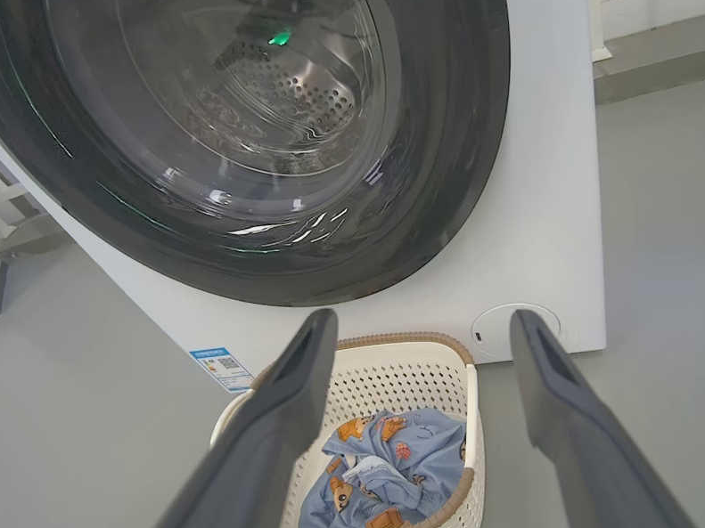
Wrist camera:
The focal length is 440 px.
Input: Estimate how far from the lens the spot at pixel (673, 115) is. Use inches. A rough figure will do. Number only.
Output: 32
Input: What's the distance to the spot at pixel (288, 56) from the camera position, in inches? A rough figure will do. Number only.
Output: 15
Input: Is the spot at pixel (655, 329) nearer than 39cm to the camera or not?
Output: No.
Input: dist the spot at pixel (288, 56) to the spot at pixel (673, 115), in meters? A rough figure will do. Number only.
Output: 0.83
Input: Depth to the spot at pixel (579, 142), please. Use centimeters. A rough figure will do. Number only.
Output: 33
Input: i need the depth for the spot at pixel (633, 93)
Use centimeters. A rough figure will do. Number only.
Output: 92
